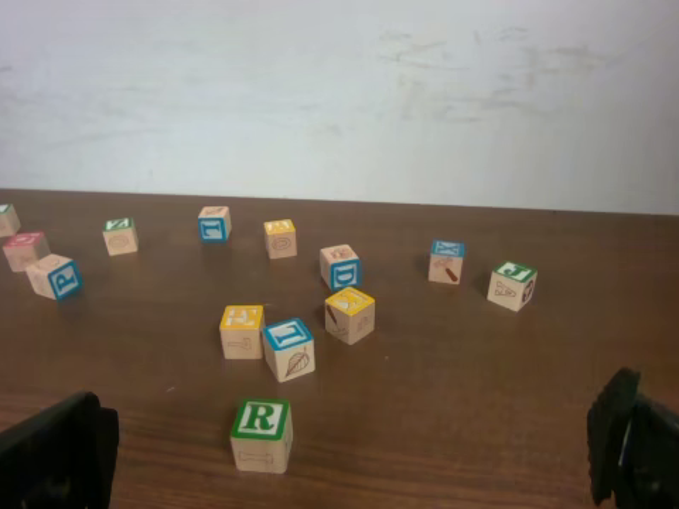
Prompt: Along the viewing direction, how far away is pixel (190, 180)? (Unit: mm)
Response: 644 mm.

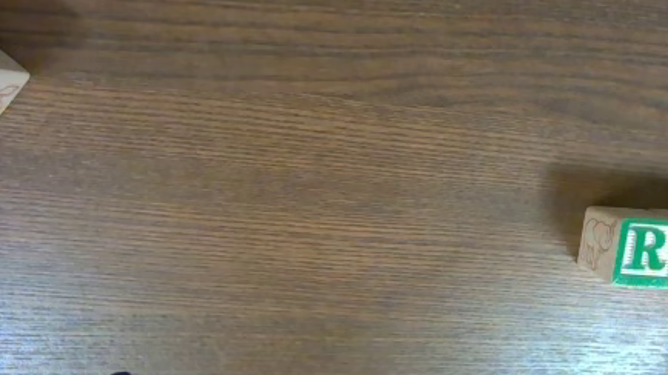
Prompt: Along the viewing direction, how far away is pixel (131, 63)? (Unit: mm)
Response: 216 mm.

